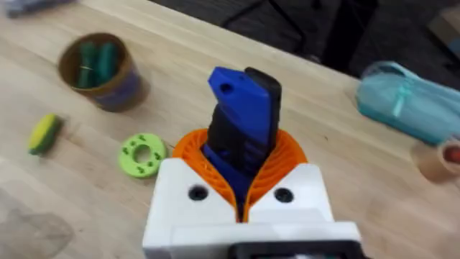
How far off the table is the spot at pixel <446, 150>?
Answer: Relative to the table, the height of the spot at pixel <446, 150> is 5.5cm.
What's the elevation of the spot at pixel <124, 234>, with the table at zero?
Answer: The spot at pixel <124, 234> is 0.0cm above the table.
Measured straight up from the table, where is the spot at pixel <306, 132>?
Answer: Relative to the table, the height of the spot at pixel <306, 132> is 0.0cm.
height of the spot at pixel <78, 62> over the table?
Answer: Relative to the table, the height of the spot at pixel <78, 62> is 9.6cm.
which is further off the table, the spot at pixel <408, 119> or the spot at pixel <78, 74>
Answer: Of the spot at pixel <408, 119> and the spot at pixel <78, 74>, the spot at pixel <78, 74> is higher.
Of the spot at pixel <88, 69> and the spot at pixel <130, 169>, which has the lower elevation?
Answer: Of the spot at pixel <88, 69> and the spot at pixel <130, 169>, the spot at pixel <130, 169> is lower.
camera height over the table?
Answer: The camera is 50.1cm above the table.
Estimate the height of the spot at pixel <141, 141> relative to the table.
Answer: Relative to the table, the height of the spot at pixel <141, 141> is 2.1cm.
